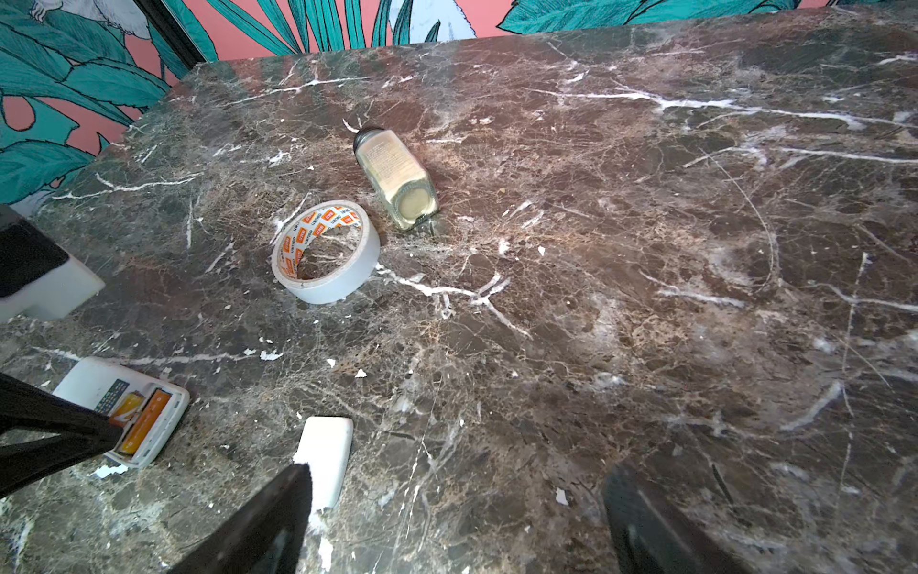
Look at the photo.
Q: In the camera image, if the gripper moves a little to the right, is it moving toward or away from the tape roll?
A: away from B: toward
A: A
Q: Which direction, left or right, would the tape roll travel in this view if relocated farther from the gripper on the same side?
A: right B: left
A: B
